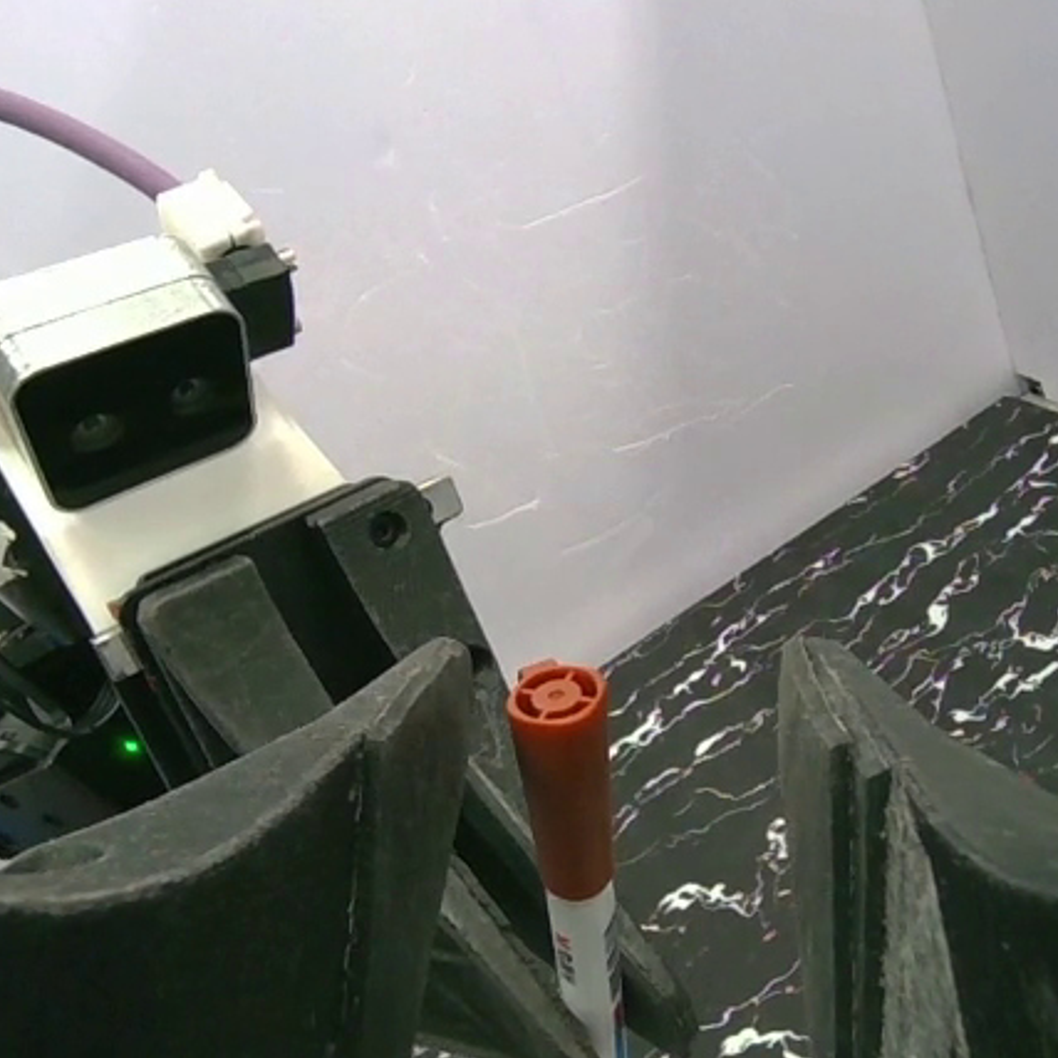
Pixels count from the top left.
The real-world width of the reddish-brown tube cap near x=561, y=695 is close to 0.4 in.
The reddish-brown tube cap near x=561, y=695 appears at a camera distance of 5.2 in.
